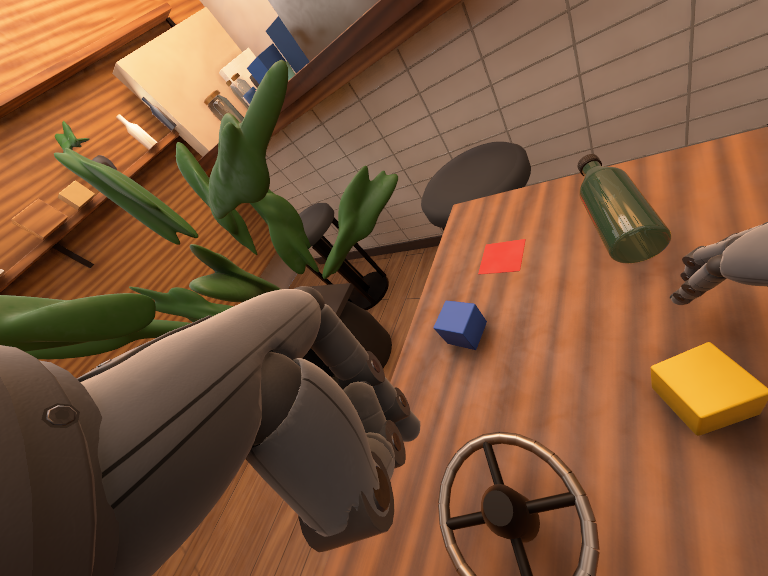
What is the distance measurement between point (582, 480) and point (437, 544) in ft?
0.589

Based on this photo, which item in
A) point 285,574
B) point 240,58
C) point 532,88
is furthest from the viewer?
point 240,58

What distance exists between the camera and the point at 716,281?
26.8cm

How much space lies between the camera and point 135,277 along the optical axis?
1.868 meters

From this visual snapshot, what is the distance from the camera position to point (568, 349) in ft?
1.318

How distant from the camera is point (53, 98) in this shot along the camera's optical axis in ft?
5.380

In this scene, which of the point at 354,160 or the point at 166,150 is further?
the point at 166,150

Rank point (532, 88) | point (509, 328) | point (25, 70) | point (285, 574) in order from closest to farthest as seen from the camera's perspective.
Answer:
point (509, 328) < point (532, 88) < point (285, 574) < point (25, 70)

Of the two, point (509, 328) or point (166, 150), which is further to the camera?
point (166, 150)

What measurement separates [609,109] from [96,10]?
277.0 centimetres

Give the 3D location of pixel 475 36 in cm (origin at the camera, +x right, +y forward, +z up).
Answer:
(30.8, 102.4, 84.6)

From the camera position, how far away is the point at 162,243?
1.981m

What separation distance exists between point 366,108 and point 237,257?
1.537 m

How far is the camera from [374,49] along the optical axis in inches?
42.30

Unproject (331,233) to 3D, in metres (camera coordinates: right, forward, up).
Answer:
(-0.399, 2.312, 0.414)

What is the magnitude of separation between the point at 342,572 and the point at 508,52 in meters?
1.408

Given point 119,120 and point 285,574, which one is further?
point 119,120

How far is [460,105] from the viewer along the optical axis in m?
1.223

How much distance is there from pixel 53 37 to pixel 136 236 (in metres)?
1.097

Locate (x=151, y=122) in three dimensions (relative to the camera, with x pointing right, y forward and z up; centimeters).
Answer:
(-150.2, 196.7, 106.9)

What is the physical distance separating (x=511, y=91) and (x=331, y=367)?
4.370ft

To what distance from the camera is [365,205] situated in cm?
125.8

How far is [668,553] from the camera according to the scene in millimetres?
261
